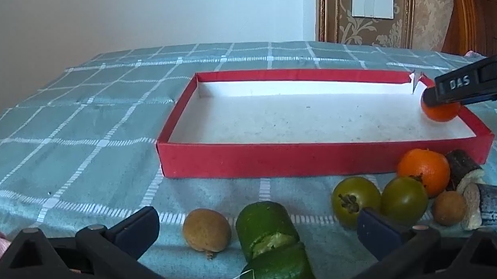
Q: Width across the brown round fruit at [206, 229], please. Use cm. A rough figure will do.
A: The width across the brown round fruit at [206, 229] works out to 3 cm.
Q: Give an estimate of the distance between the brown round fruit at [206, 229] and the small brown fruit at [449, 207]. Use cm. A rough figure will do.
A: A straight line from the brown round fruit at [206, 229] to the small brown fruit at [449, 207] would be 16 cm long.
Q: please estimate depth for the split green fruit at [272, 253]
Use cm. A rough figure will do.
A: From the viewpoint of this photo, the split green fruit at [272, 253] is 14 cm away.
